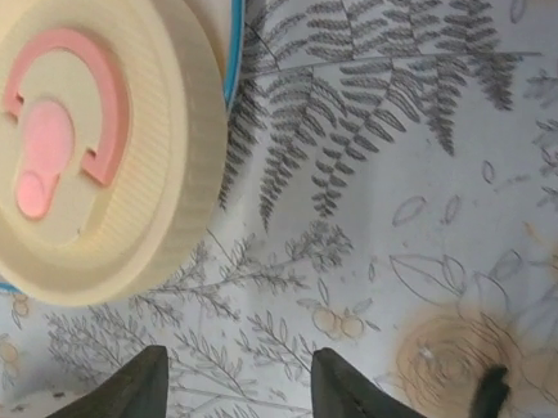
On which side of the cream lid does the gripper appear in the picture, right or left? right
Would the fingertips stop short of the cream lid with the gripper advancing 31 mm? yes
